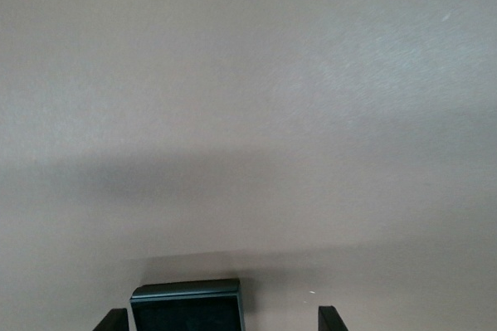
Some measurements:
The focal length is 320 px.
The forward offset of the small black rectangular phone from the gripper's fingertips along the gripper's pointing direction is 39 mm.
The alignment correction needed for the small black rectangular phone in the gripper's frame is 24 mm to the left and 30 mm down.
